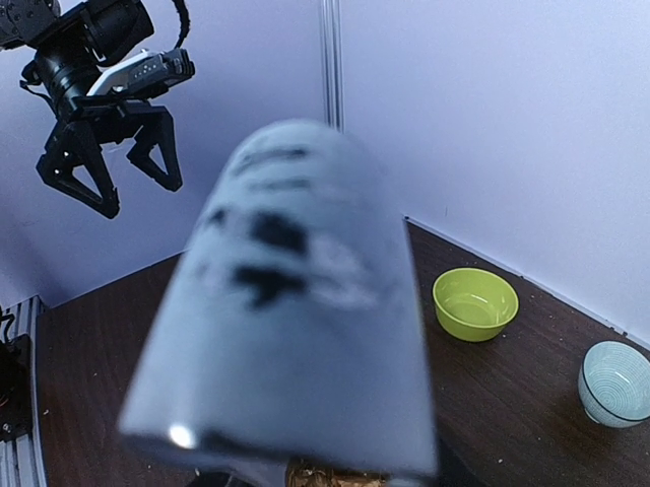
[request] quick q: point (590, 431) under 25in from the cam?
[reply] yep
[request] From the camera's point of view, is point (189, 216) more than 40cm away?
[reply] yep
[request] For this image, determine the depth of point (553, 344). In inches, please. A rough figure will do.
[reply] Somewhere near 15in.
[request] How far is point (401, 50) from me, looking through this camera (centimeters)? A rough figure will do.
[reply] Looks like 56cm.
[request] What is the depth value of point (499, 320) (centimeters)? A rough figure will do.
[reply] Point (499, 320) sits about 40cm away.
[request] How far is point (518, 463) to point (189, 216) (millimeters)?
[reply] Estimated: 658mm.
